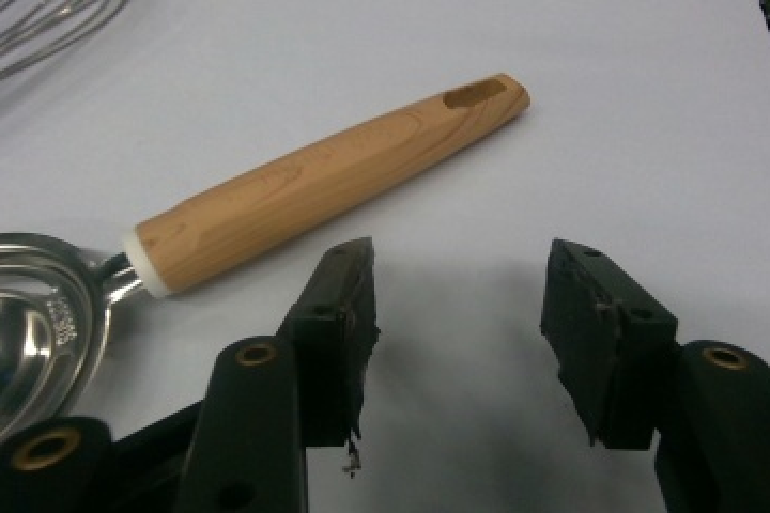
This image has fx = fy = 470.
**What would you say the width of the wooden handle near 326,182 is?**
2.1 centimetres.

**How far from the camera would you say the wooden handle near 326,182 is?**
13.0 centimetres.

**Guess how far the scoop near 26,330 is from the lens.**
11.4 centimetres.

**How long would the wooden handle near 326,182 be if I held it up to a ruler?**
12.7 centimetres.

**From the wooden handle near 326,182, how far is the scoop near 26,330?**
8.3 centimetres.

